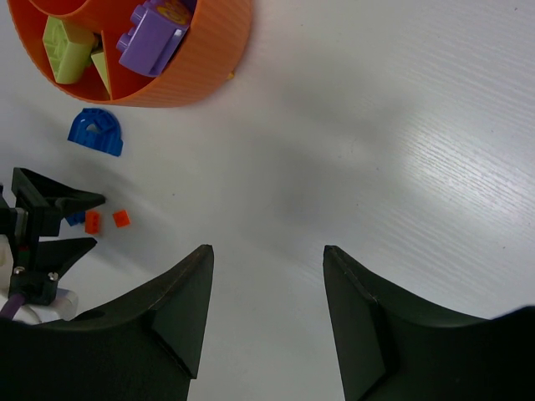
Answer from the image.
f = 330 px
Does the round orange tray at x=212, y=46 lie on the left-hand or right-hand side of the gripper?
left

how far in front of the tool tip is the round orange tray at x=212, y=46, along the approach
12.8 centimetres

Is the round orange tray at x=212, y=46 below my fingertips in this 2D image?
no

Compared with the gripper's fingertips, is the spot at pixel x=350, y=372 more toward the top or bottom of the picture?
bottom

